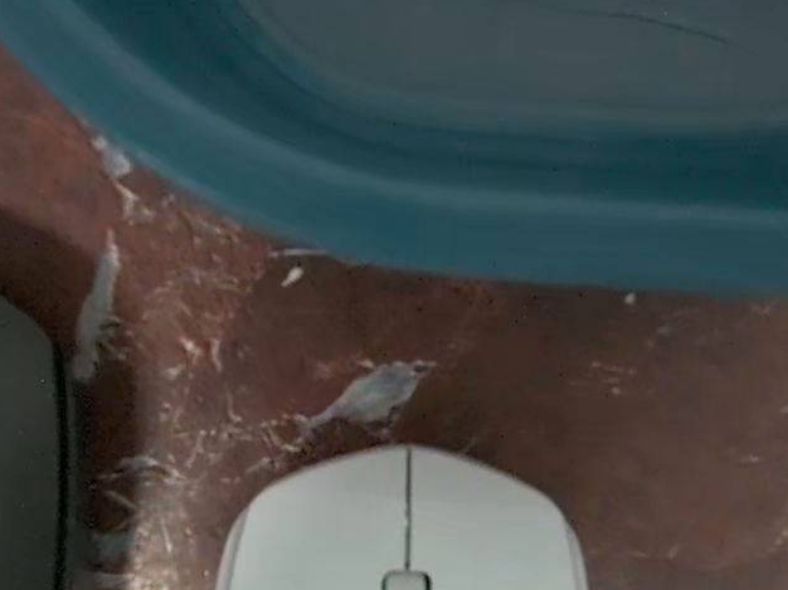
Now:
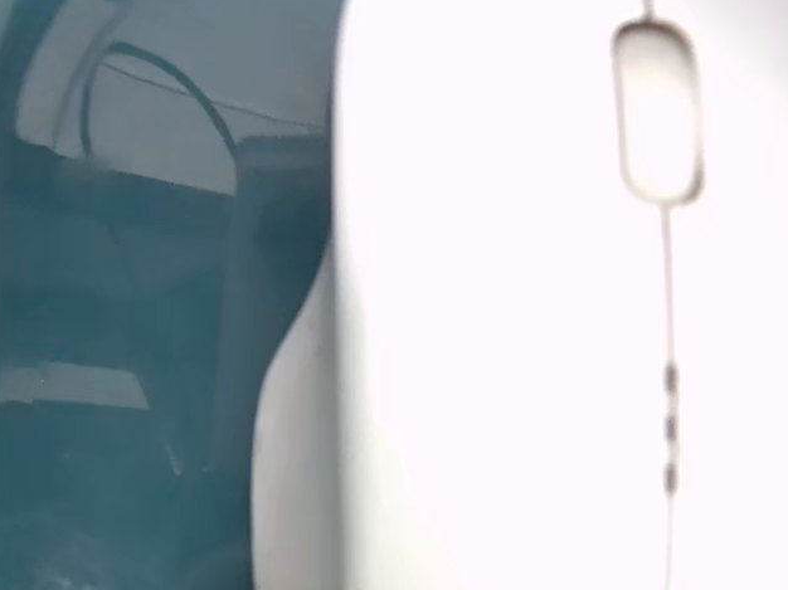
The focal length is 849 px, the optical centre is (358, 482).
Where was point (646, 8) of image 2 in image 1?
moved
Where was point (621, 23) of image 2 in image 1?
moved
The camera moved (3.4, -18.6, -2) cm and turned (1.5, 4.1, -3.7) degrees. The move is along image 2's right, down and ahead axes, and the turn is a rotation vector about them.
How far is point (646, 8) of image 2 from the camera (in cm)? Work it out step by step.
Same point in image 1: it moved, so can't triangulate
Depth ≈ 7.9 cm
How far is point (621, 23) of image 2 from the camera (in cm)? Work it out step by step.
Same point in image 1: it moved, so can't triangulate
Depth ≈ 7.9 cm
